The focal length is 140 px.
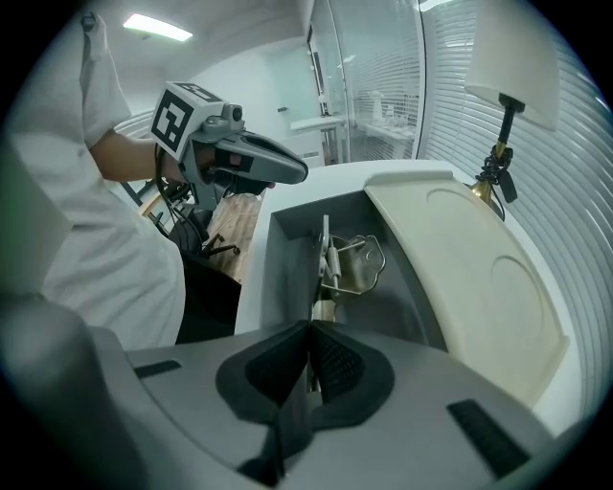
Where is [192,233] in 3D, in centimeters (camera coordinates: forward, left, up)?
(91.2, 86.0, 10.4)

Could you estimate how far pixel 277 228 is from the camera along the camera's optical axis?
184 millimetres

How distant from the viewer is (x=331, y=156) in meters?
2.043

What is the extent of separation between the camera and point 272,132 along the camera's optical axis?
2.389 m

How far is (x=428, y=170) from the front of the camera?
142 mm

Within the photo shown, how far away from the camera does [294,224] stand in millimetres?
196

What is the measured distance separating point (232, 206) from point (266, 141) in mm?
2157

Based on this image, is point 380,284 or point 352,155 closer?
point 380,284

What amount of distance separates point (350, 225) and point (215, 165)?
19.9 centimetres

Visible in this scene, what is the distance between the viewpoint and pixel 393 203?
0.133 m

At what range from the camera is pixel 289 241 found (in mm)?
211

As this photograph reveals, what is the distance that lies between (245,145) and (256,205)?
1890 millimetres

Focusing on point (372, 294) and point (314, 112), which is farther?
point (314, 112)

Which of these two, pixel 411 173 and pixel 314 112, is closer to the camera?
pixel 411 173

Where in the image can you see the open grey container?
(283, 252)

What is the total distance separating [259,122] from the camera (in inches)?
86.54

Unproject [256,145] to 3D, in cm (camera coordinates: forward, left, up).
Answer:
(14.2, 6.0, 11.7)

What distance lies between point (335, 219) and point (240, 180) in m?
0.159
